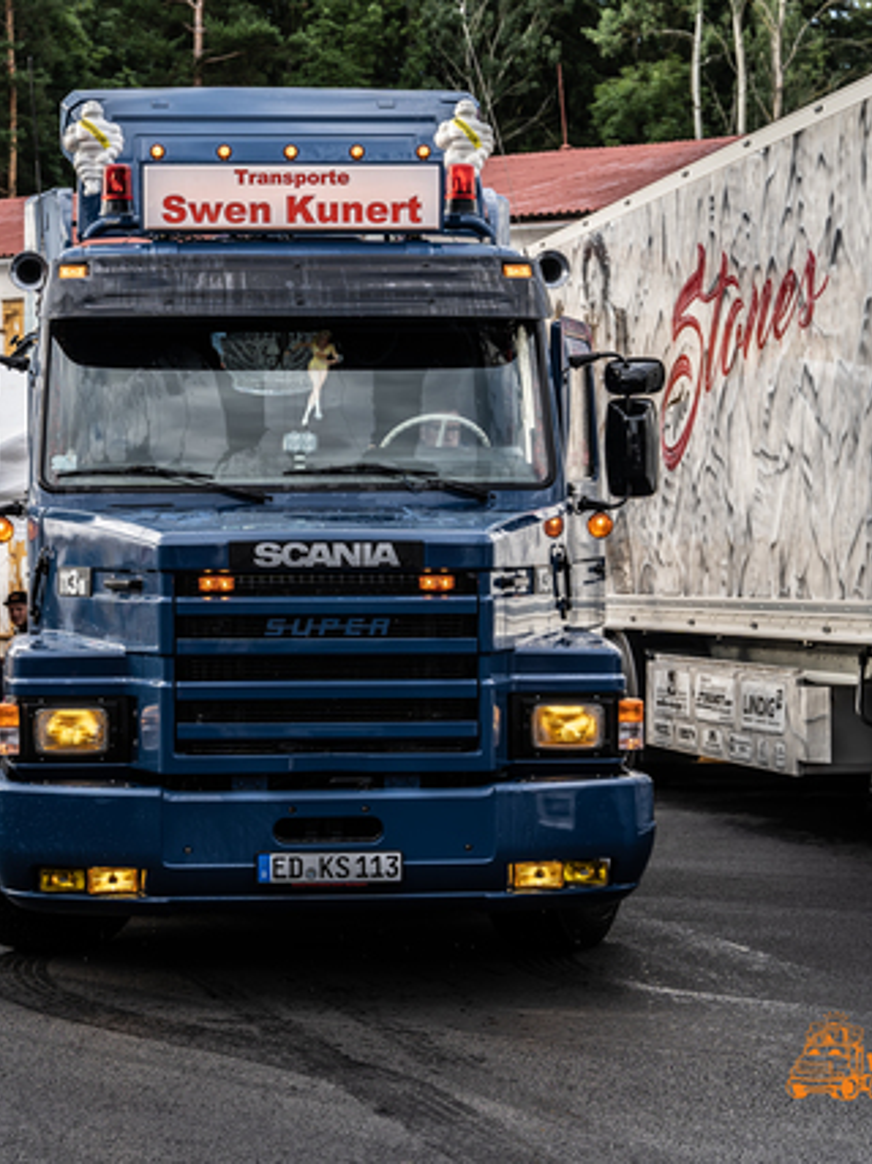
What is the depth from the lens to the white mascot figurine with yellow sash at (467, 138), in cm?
865.6
